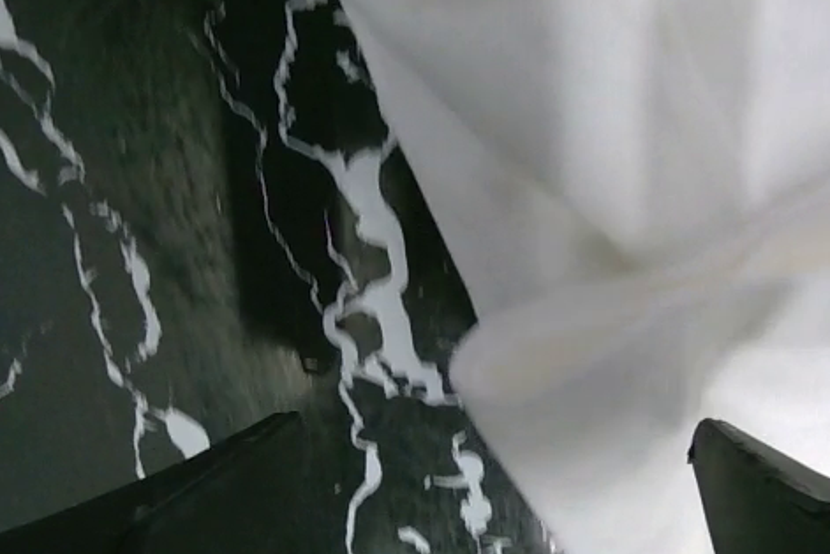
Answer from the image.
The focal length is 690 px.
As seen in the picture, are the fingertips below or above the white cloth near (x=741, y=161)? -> The fingertips appear below the white cloth near (x=741, y=161) in the picture.
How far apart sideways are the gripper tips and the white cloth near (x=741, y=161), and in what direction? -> 0.050m to the right, roughly.
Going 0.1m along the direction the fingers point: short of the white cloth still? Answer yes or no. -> no
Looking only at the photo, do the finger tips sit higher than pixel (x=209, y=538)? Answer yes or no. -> Yes.
